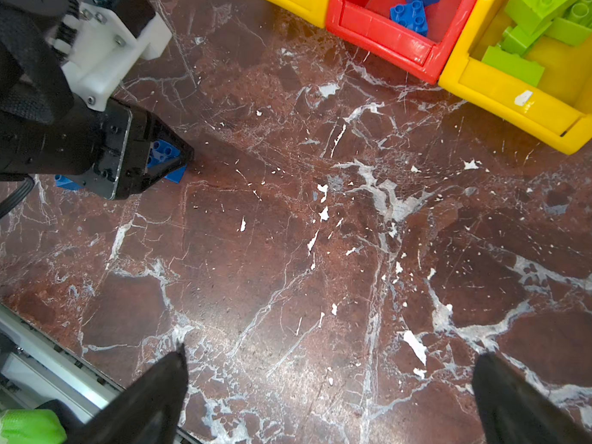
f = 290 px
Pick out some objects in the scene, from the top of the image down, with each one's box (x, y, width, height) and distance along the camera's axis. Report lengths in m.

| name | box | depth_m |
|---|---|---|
| green plastic object | [498, 21, 53, 35] | 0.245 |
| green plastic object | [482, 46, 63, 41] | 0.238 |

